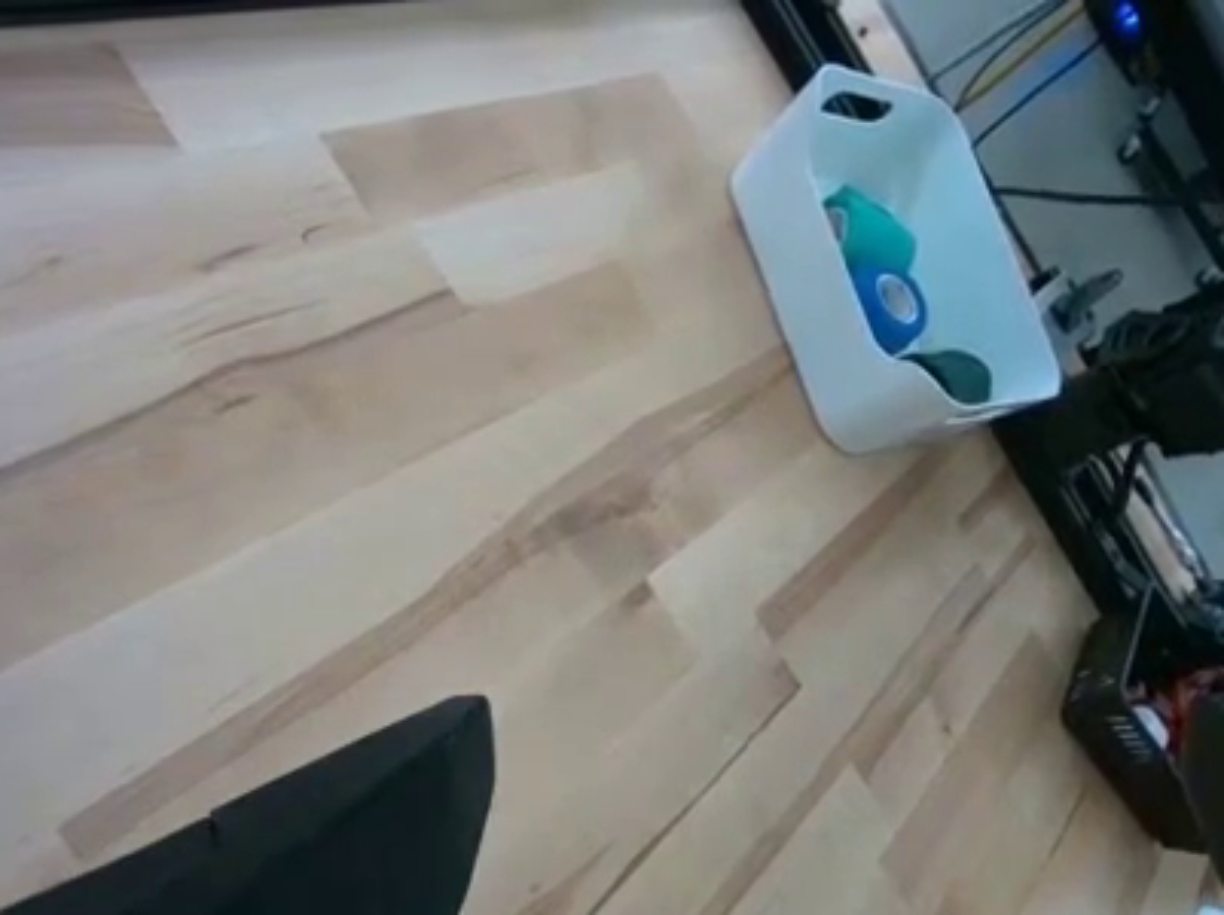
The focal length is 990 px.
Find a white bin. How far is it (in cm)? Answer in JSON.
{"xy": [901, 157], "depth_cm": 60.0}
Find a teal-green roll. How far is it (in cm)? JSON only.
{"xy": [874, 239], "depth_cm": 54.0}
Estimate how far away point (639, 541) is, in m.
0.423
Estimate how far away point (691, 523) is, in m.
0.447
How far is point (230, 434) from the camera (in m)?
0.319
